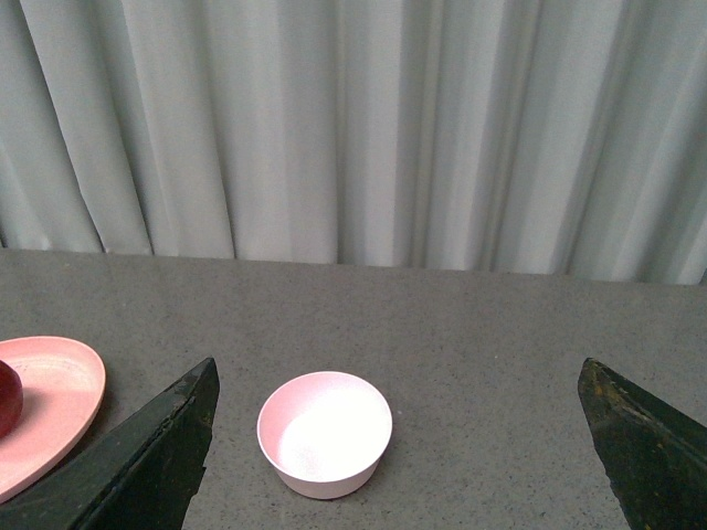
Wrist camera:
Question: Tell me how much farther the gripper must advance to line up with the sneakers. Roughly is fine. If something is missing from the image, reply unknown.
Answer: unknown

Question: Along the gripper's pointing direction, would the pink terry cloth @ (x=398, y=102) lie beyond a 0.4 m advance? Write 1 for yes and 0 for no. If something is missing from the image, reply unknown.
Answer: unknown

